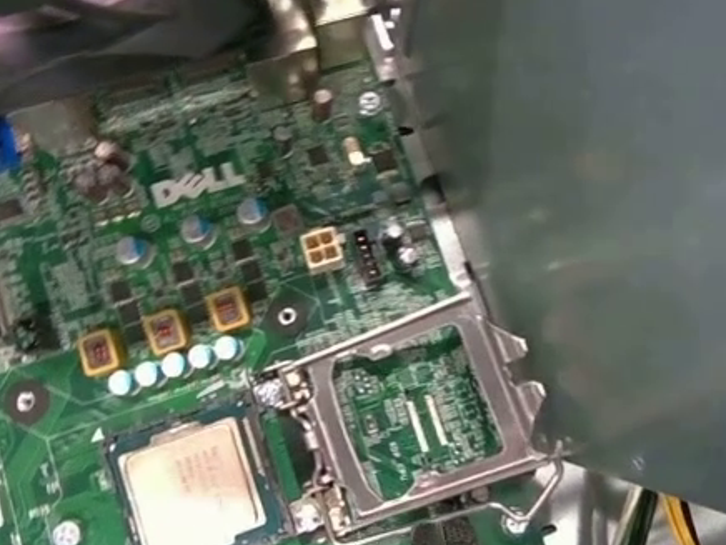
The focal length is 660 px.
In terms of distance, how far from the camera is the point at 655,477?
12.0 centimetres

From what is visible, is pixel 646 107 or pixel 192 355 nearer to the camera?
pixel 646 107

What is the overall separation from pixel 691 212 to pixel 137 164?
164 mm

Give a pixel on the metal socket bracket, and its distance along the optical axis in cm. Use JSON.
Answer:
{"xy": [417, 420], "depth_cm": 19.2}

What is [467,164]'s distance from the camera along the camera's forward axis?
0.176m

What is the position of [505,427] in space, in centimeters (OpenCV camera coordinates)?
(3.7, 4.0, 16.9)

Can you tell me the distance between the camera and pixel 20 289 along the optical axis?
0.636ft

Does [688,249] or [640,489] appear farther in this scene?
[640,489]

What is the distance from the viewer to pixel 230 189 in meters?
0.201

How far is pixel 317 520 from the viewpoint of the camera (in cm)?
18.4

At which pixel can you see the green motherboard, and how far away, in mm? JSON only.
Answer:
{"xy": [40, 279], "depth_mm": 195}

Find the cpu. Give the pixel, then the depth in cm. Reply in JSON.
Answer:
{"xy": [188, 485], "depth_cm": 18.0}

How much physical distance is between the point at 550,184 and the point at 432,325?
0.205 ft

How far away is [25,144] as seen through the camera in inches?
7.84

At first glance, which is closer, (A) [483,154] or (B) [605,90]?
(B) [605,90]

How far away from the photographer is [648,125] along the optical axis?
0.087m

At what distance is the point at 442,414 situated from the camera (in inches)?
7.56

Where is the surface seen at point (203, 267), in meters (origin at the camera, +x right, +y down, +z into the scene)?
(-0.046, -0.002, 0.197)

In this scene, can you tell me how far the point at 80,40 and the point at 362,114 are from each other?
0.279ft

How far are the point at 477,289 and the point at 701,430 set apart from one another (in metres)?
0.110
